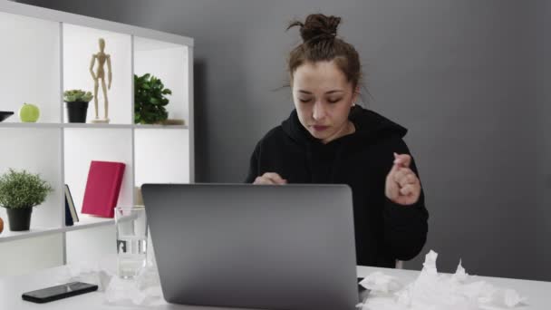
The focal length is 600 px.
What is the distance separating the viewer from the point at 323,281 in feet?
3.34

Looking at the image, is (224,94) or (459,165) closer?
(459,165)

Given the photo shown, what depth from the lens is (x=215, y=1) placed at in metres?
3.40

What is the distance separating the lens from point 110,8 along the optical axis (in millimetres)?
3719

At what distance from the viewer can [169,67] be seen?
11.1 ft

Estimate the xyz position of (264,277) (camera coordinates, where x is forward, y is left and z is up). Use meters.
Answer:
(1.05, 0.02, -0.21)

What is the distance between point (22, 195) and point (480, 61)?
2.07m

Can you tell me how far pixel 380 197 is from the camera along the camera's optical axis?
1.91 m

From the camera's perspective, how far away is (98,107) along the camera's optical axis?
311cm

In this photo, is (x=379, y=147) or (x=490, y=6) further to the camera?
(x=490, y=6)

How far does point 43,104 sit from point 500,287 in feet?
7.06

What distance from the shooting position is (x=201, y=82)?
11.4 feet

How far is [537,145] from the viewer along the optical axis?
2562 millimetres

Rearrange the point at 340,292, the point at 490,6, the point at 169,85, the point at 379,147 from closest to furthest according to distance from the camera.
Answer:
the point at 340,292
the point at 379,147
the point at 490,6
the point at 169,85

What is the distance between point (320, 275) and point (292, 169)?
39.4 inches

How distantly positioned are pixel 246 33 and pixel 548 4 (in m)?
1.53

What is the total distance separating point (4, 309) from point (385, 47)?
87.3 inches

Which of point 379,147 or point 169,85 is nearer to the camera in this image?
point 379,147

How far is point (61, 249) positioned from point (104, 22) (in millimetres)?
1079

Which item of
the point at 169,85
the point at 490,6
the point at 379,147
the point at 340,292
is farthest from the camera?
the point at 169,85

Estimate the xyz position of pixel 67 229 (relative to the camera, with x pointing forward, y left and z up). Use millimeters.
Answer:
(2740, 947, -340)

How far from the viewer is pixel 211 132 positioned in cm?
345

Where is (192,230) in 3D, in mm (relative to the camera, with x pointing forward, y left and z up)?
(1068, 147, -134)
